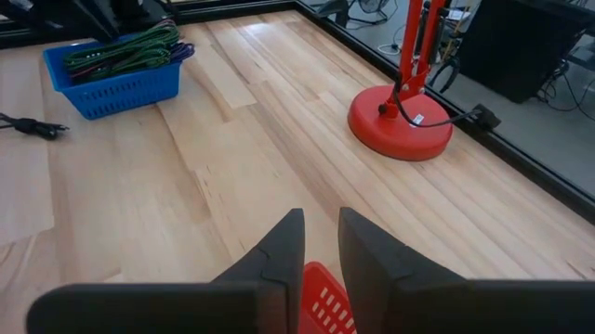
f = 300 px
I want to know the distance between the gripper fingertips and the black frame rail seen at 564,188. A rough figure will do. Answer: The black frame rail seen at 564,188 is 42 centimeters away.
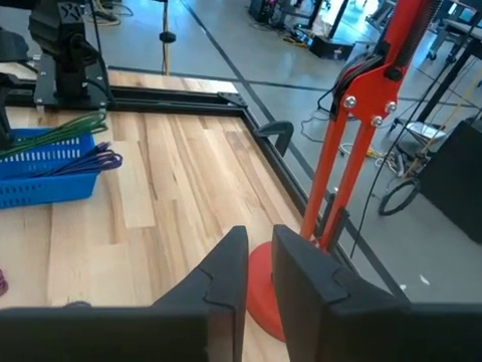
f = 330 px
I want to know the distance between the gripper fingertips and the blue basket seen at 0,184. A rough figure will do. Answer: The blue basket seen at 0,184 is 41 centimeters away.
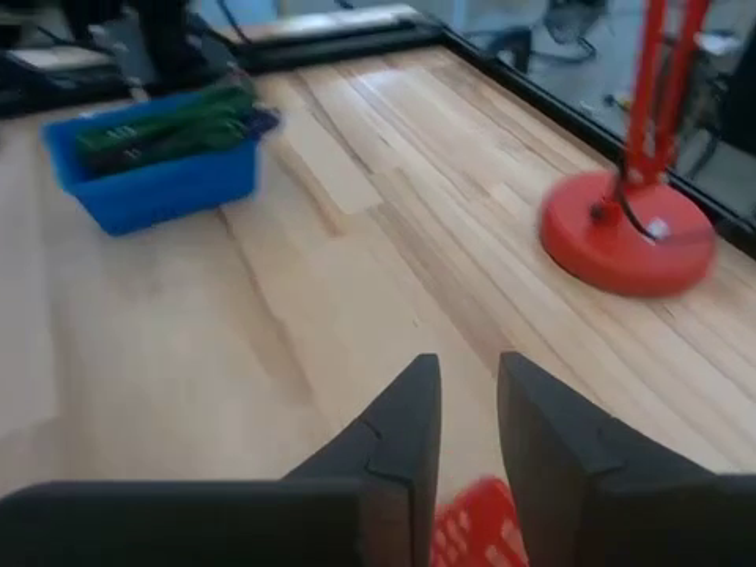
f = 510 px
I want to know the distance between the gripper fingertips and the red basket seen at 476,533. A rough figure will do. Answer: The red basket seen at 476,533 is 16 centimeters away.
